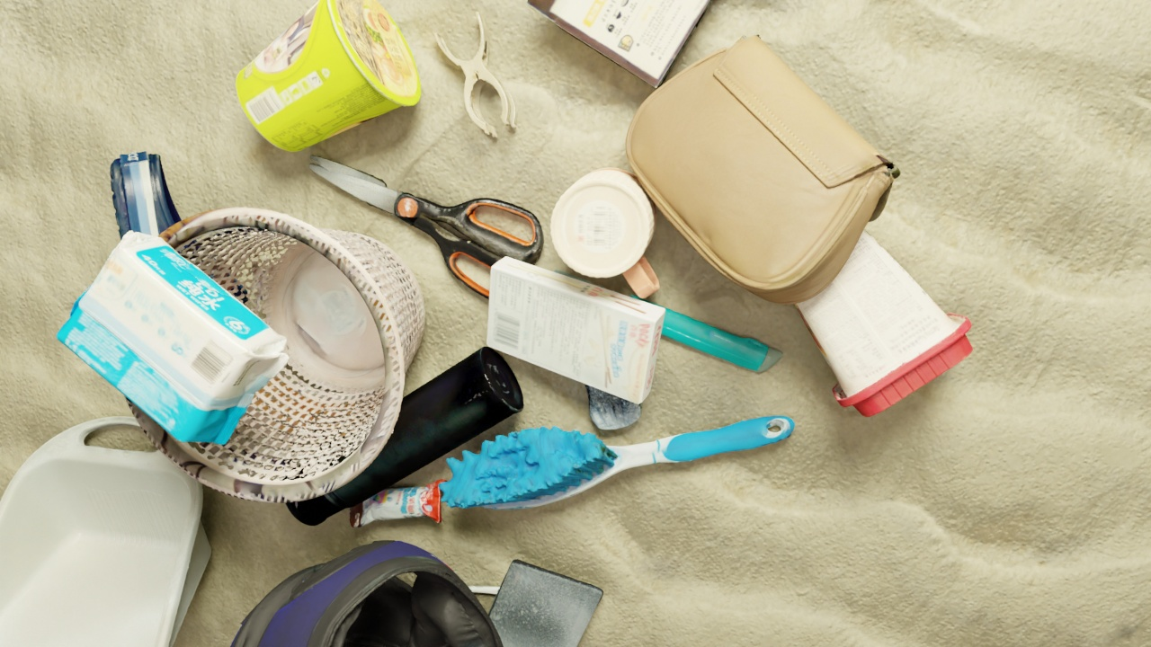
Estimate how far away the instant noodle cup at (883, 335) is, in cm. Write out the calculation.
Edge pixels: (853, 247), (968, 354)
True span: about 12.9 cm
Span in pixels = sqrt((968 - 853)^2 + (354 - 247)^2) = 157 px
Focal length: about 830 px
Distance = focal length * true span / span in pixels = 830 * 12.9 / 157 = 68.2 cm
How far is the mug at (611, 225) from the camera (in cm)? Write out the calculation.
Edge pixels: (590, 172), (647, 297)
True span: about 11.5 cm
Span in pixels = sqrt((647 - 590)^2 + (297 - 172)^2) = 137 px
Distance = focal length * true span / span in pixels = 830 * 11.5 / 137 = 69.7 cm
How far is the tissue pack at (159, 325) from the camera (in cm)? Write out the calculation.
Edge pixels: (94, 279), (250, 404)
True span: about 13.8 cm
Span in pixels = sqrt((250 - 94)^2 + (404 - 279)^2) = 200 px
Distance = focal length * true span / span in pixels = 830 * 13.8 / 200 = 57.3 cm
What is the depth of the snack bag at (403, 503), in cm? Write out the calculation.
Edge pixels: (350, 509), (441, 504)
True span: about 8.9 cm
Span in pixels = sqrt((441 - 350)^2 + (509 - 504)^2) = 91 px
Distance = focal length * true span / span in pixels = 830 * 8.9 / 91 = 81.2 cm
